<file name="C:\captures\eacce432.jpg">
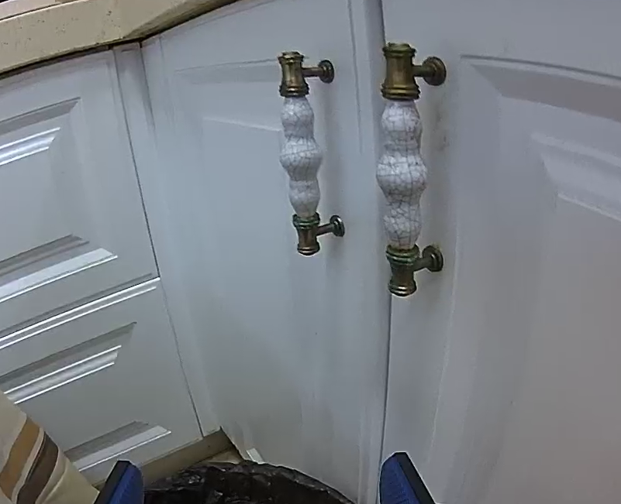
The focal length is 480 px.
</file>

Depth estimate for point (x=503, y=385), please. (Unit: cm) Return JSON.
{"estimate_cm": 21.2}
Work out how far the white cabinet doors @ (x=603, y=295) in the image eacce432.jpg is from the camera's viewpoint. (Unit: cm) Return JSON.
{"estimate_cm": 15.6}
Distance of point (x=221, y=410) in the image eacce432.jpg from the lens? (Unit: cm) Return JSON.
{"estimate_cm": 72.7}
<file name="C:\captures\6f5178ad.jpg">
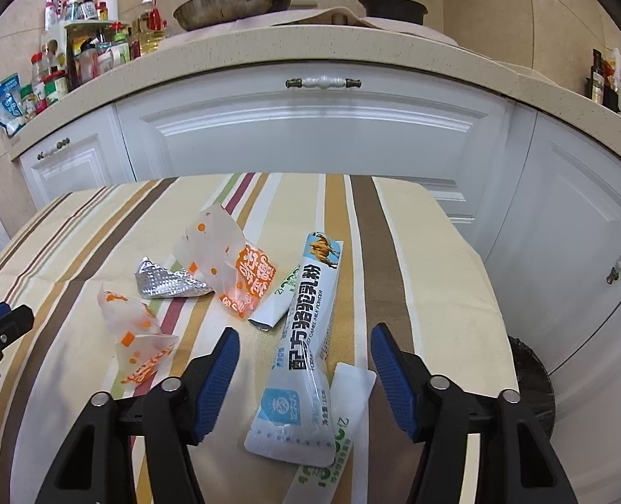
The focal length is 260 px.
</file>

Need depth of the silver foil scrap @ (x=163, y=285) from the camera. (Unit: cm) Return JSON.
{"estimate_cm": 17.0}
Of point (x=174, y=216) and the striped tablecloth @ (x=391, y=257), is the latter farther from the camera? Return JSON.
{"estimate": false}
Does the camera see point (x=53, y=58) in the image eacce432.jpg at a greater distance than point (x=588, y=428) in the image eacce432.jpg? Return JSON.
{"estimate": true}
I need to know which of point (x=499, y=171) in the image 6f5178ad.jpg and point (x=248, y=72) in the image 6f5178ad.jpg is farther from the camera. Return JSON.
{"estimate": "point (x=499, y=171) in the image 6f5178ad.jpg"}
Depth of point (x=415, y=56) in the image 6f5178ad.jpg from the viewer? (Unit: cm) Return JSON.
{"estimate_cm": 31.4}
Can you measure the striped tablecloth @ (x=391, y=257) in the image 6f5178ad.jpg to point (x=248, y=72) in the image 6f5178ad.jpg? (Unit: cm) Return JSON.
{"estimate_cm": 35.9}
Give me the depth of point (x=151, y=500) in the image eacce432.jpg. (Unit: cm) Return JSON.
{"estimate_cm": 35.5}
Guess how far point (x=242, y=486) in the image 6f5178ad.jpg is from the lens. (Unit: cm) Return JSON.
{"estimate_cm": 8.4}
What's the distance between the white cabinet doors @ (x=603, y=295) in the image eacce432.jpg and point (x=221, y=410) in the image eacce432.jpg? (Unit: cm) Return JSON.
{"estimate_cm": 67.1}
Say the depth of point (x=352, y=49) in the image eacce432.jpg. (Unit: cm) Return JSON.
{"estimate_cm": 22.8}
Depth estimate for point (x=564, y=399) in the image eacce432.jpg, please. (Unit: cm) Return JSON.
{"estimate_cm": 18.0}
